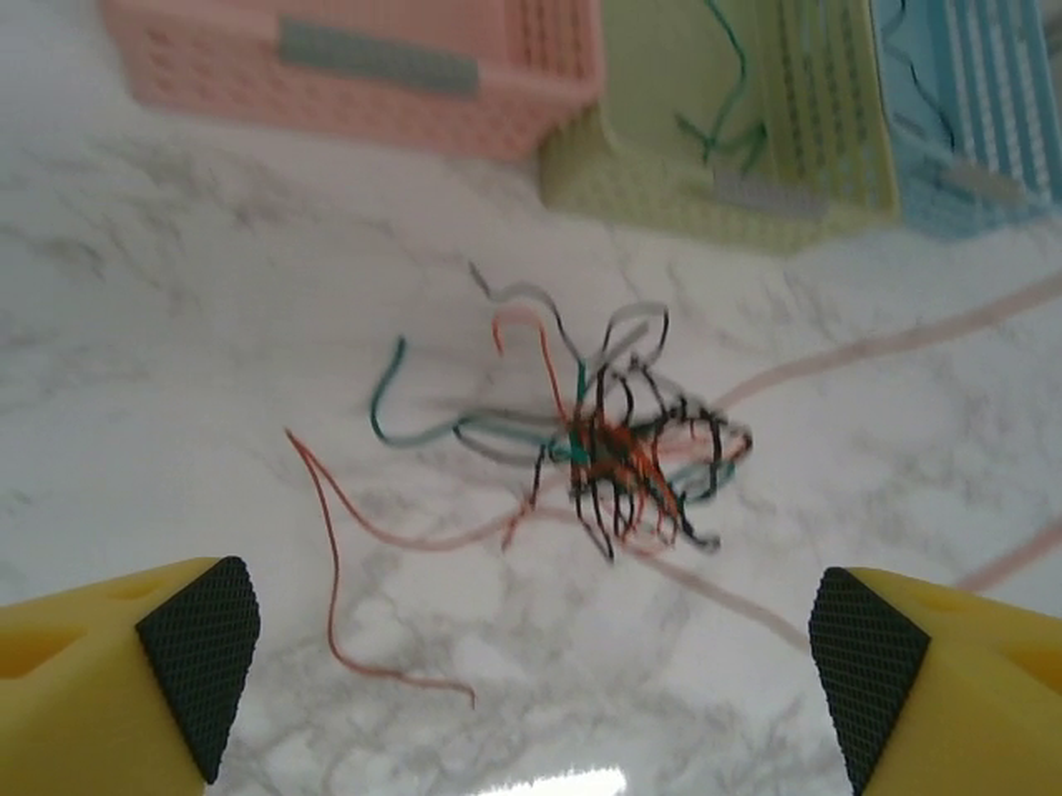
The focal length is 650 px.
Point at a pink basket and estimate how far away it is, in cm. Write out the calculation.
Pixel: (477, 78)
Edge pixels: (130, 79), (603, 79)
Span in the image = 603 - 130 = 473 px
Actual span ≈ 20.6 cm
Depth = focal length * actual span / span in the image = 650 * 20.6 / 473 = 28.3 cm
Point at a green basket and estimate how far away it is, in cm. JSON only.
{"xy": [621, 165], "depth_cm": 31.4}
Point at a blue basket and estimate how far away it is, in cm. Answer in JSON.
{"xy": [968, 92], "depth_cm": 55.9}
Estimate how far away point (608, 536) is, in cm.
34.8
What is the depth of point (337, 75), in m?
0.26
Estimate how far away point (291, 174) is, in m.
0.32
